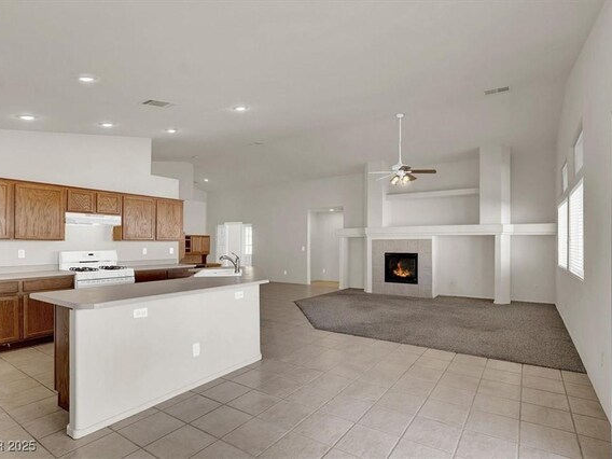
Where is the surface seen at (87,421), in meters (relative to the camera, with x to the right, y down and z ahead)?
(-1.51, 1.34, 2.57)

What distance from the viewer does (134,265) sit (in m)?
6.28

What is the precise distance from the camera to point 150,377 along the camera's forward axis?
2970mm

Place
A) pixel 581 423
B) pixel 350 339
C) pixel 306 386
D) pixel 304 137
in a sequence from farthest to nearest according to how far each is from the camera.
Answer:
pixel 304 137 > pixel 350 339 > pixel 306 386 > pixel 581 423

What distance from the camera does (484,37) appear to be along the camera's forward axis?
10.9 ft

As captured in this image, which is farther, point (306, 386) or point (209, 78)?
point (209, 78)

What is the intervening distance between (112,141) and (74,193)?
44.8 inches

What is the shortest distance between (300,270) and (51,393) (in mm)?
7745

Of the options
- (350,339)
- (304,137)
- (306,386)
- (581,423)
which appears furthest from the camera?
(304,137)

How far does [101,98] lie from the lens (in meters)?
4.36

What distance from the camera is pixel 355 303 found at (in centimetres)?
739

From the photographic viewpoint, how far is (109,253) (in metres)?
5.92

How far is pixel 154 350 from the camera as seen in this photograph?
3007 mm

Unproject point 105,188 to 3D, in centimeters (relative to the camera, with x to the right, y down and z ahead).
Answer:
(-326, -67, 600)

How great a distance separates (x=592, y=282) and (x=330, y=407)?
2.52 meters

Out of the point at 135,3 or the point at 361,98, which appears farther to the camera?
the point at 361,98

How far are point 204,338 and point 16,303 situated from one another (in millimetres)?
2735

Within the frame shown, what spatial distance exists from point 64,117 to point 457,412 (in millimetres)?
5691

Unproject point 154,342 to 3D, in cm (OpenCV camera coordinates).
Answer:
(-124, 92, 301)

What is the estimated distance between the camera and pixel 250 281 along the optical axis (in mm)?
3815

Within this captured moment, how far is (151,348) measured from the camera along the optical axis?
2982 mm

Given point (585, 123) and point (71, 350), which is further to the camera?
point (585, 123)

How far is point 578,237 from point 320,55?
363 cm
